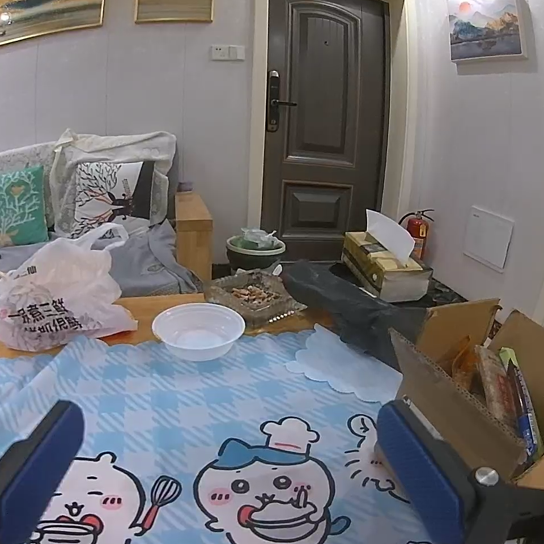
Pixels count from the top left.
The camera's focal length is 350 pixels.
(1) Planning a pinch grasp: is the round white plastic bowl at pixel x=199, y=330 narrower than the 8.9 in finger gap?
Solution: Yes.
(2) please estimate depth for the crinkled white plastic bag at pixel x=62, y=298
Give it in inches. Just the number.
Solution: 17.7
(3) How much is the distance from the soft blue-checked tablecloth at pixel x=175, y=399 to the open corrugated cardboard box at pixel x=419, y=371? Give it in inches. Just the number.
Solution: 11.8
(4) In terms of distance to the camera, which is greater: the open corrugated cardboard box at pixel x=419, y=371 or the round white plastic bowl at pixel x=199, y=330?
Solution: round white plastic bowl
